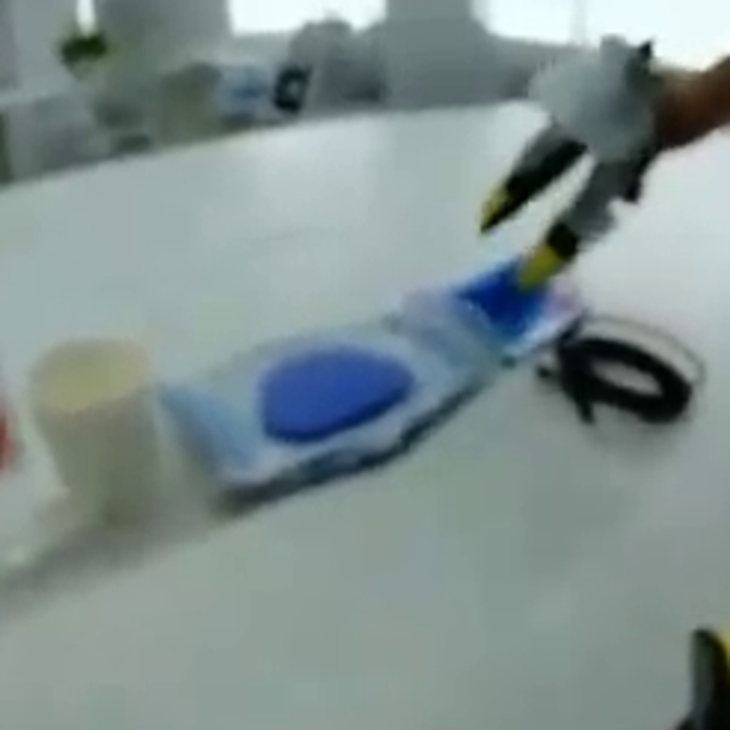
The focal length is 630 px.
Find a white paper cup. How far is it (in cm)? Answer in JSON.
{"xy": [90, 390], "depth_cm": 30.4}
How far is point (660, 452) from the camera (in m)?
0.359
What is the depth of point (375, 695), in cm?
23.7
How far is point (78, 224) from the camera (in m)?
0.785
